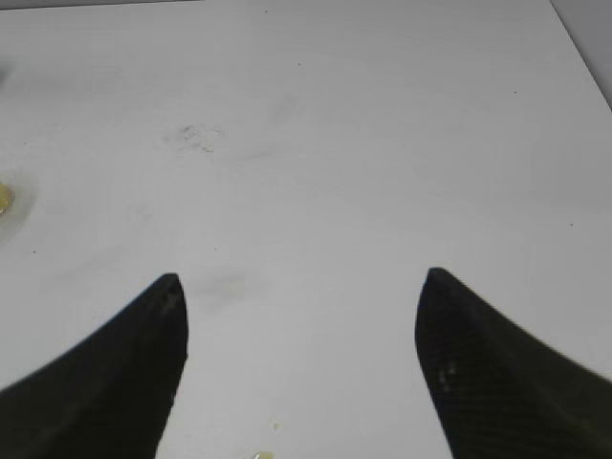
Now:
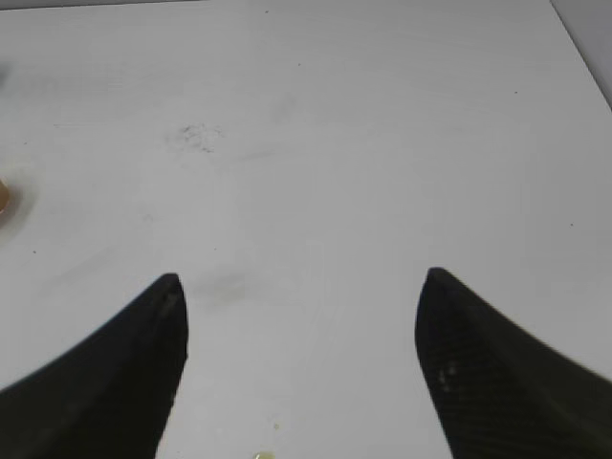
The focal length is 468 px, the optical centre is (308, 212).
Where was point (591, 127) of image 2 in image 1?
[590, 127]
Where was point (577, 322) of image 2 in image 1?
[575, 322]
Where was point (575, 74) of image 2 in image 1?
[574, 73]
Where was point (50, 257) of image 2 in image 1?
[49, 257]
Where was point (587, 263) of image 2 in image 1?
[586, 263]
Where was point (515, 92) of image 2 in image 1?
[514, 91]
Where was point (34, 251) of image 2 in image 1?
[34, 252]
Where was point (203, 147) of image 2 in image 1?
[202, 147]
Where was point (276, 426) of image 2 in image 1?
[275, 426]
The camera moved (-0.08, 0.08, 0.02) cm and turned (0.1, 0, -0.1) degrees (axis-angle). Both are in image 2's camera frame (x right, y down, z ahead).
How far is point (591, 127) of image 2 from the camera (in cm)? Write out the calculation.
Same point in image 1: (590, 127)
Lens distortion: small
Corrected for the turn = (590, 127) rotated by (-0.1, 0, 0.1) degrees = (590, 128)
Disparity in x = 590 - 591 = -1 px, too small to triangulate
Estimated depth ≈ 46.3 cm
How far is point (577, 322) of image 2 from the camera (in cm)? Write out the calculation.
Same point in image 1: (575, 322)
Lens distortion: small
Corrected for the turn = (575, 322) rotated by (-0.1, 0, 0.1) degrees = (575, 323)
Disparity in x = 575 - 577 = -2 px, too small to triangulate
Estimated depth ≈ 34.7 cm
